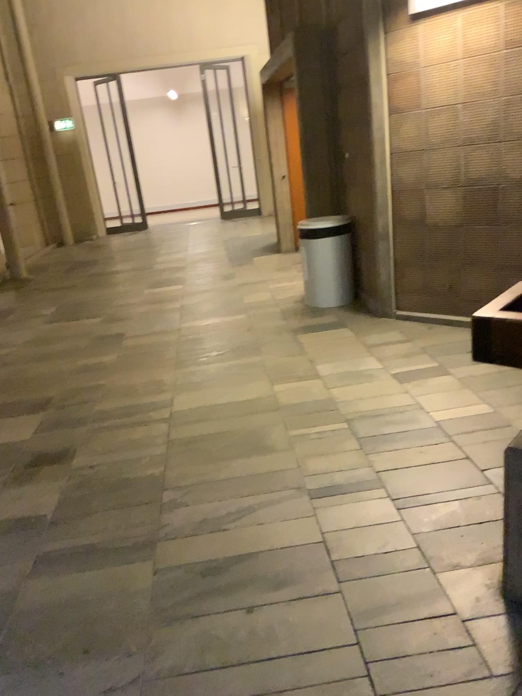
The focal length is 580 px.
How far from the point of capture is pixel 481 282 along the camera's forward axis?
12.7 feet

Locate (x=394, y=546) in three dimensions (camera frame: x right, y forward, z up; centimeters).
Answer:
(46, 196, -70)

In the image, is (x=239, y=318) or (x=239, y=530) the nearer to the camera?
(x=239, y=530)

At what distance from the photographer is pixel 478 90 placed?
3.49 metres

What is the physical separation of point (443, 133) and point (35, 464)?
3.13 metres

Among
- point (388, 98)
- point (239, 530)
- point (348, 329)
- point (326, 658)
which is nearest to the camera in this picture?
point (326, 658)

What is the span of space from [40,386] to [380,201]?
2683 mm

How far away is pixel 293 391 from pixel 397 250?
1.54 meters

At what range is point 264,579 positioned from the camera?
1885mm

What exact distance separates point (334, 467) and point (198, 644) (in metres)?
1.02

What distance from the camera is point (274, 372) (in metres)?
3.60

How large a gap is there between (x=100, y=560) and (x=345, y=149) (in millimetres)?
3824

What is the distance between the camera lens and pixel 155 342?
444 cm

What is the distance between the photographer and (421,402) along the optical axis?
297 cm

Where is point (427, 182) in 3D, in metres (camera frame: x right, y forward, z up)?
(1.13, 3.91, 1.07)

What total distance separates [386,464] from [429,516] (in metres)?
0.39

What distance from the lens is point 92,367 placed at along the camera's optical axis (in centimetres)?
406

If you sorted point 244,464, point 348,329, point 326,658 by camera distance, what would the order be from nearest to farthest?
point 326,658 < point 244,464 < point 348,329

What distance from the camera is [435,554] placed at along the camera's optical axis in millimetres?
1895

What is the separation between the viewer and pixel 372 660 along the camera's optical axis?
61.0 inches

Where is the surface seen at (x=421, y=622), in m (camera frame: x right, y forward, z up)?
(0.46, 1.64, -0.80)

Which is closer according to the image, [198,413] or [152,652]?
[152,652]

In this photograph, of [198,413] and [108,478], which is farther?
[198,413]
